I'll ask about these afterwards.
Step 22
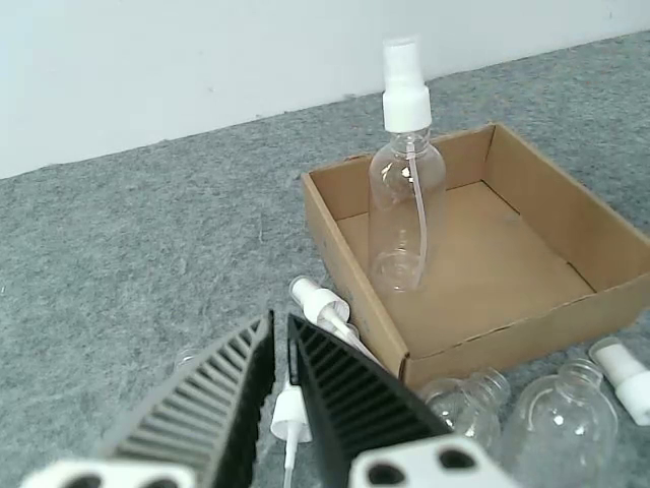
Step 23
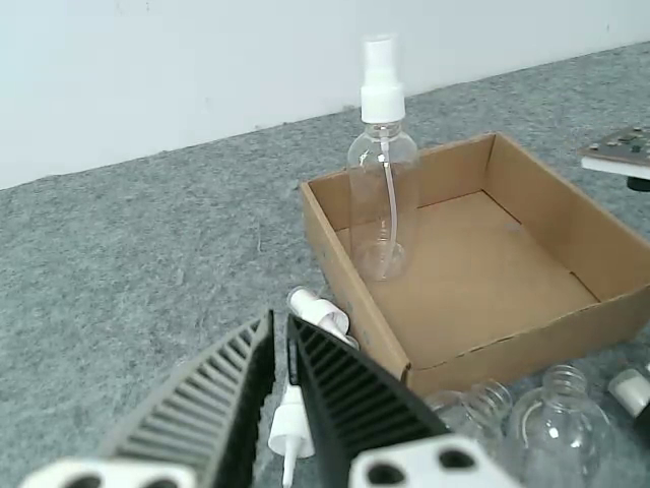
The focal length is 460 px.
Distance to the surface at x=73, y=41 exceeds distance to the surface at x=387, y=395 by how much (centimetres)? 37.0
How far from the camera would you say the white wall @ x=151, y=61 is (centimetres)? 50.4
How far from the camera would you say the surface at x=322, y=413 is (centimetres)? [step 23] 9.3
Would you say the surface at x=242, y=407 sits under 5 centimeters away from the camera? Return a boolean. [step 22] false
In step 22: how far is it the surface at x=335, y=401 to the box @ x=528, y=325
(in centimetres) 19.4
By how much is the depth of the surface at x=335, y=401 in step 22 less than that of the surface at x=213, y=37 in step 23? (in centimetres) 41.0
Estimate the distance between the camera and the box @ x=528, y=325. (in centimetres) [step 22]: 25.5
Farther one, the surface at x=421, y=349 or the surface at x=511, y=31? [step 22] surface at x=511, y=31
